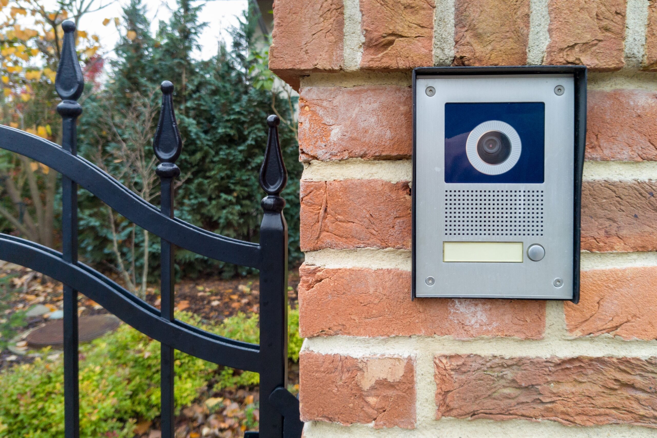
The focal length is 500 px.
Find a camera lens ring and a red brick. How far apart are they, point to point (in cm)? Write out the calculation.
Camera lens ring: at (496, 155), depth ≈ 45.1 cm
Red brick: at (399, 311), depth ≈ 47.7 cm
Difference in the image plane ≈ 17.0 cm
Depth difference = 47.7 - 45.1 = 2.6 cm
Distance = √(difference in the image plane² + depth difference²) = √(17.0² + 2.6²) = 17.2 cm
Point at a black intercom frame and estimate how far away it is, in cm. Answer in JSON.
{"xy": [579, 142], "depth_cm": 44.4}
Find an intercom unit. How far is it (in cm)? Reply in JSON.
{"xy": [497, 182], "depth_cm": 45.3}
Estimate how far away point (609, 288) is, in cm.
47.0
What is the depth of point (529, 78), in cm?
45.0
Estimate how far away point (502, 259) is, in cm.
46.1
